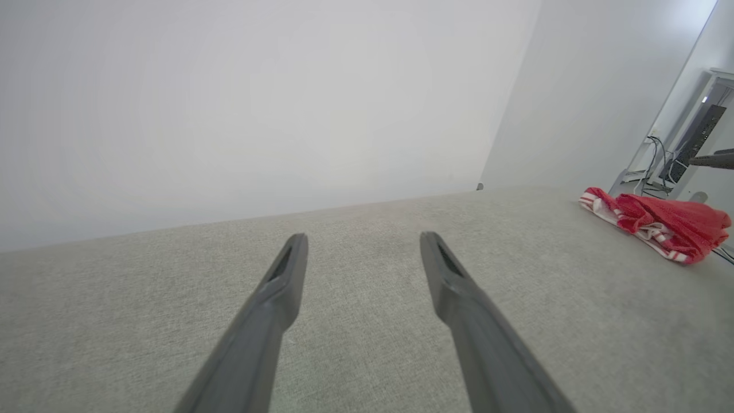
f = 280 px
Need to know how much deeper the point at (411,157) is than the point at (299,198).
82 millimeters
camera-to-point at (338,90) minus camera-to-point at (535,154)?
-426 millimeters
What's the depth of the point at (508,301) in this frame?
240 millimeters
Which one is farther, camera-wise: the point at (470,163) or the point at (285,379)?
the point at (470,163)
